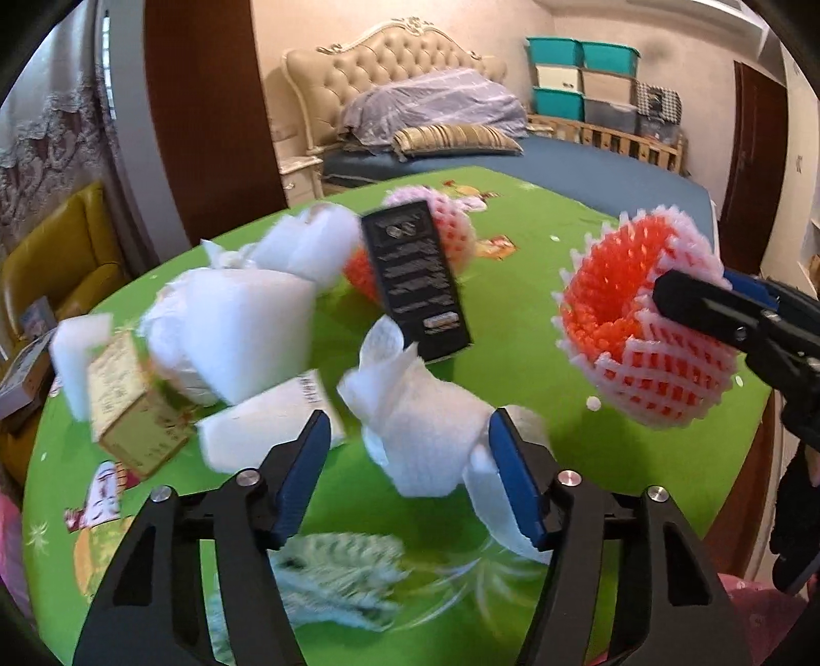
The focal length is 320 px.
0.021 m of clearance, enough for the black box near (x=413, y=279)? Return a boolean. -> False
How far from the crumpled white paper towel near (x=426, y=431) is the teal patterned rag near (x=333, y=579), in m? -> 0.072
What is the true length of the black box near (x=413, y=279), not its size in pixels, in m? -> 0.079
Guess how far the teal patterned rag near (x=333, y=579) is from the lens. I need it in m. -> 0.094
